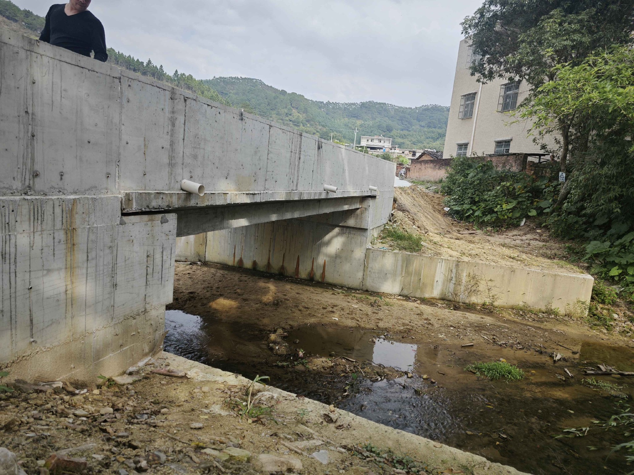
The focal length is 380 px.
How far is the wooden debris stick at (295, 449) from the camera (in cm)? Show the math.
Edge pixels: (280, 441), (306, 455)
Physical span ≈ 29.8 cm
Span in pixels = √((306 - 280)² + (455 - 441)²) = 30 px
Depth = focal length × physical span / span in pixels = 380 × 29.8 / 30 = 377.5 cm
